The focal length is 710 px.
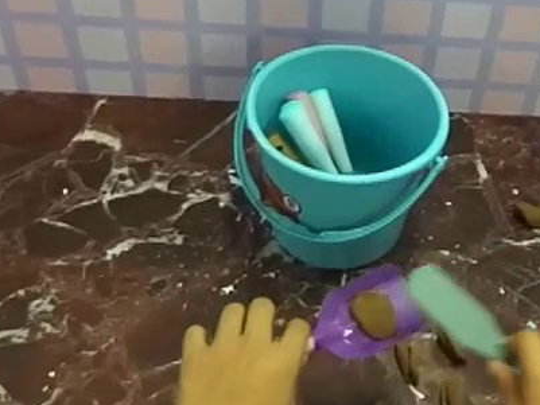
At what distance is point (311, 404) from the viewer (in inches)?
27.55

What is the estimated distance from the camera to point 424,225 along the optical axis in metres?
0.845

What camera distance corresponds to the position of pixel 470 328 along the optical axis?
556mm

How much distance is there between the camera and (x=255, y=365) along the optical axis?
0.533 metres

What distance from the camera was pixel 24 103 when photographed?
985 mm

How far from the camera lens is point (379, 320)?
2.050ft

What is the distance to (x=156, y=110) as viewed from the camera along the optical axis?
3.205 ft

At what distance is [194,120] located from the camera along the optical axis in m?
0.966
